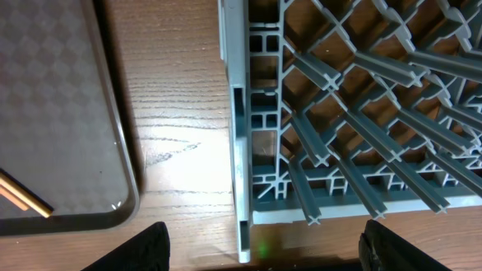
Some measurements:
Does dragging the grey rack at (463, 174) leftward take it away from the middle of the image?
no
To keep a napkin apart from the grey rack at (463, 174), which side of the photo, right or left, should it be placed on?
left
